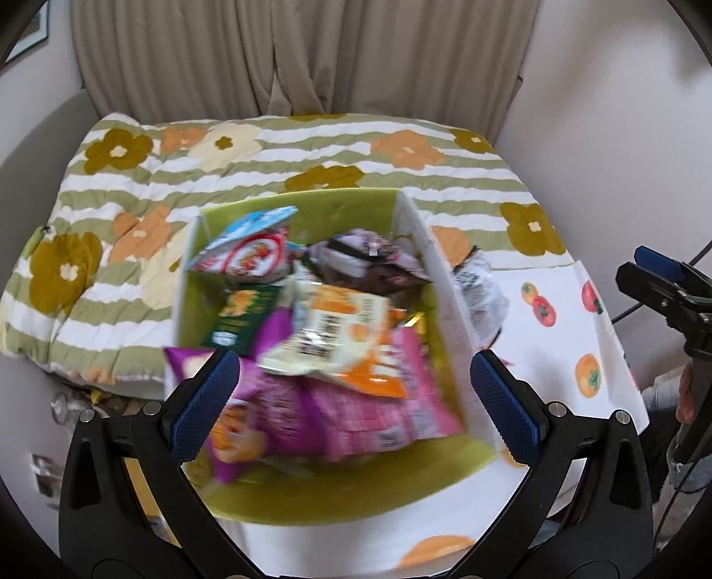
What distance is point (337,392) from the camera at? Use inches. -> ~7.7 inches
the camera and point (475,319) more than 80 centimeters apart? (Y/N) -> N
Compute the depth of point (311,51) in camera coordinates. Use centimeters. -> ~82.5 centimeters
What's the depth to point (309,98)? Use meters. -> ~0.969 meters
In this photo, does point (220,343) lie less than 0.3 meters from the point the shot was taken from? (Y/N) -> Y
